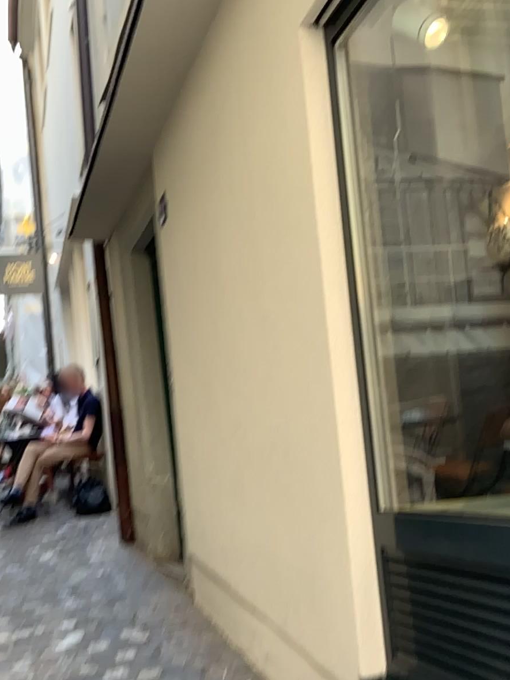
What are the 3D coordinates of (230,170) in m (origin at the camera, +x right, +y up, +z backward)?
(-0.09, 0.64, -3.54)

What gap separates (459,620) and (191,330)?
2.44m

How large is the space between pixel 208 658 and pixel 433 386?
182 centimetres

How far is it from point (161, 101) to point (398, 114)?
1.86 meters

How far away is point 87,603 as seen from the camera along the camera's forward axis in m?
4.89

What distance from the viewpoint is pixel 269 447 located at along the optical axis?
3.25 metres

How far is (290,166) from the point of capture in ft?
9.49

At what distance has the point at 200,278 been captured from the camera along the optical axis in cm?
411

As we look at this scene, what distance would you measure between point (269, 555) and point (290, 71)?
5.50ft

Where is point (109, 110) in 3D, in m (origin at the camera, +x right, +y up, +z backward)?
(-0.70, 1.09, -4.47)

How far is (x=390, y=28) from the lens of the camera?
2.65 m

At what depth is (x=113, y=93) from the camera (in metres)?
4.36

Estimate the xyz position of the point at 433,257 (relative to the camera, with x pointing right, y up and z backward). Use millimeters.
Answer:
(542, 250, -2827)

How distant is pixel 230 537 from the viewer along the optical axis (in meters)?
3.86

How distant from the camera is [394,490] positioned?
262 cm

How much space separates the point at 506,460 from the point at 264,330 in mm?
924

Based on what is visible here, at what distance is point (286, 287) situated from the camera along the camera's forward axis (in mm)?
2953
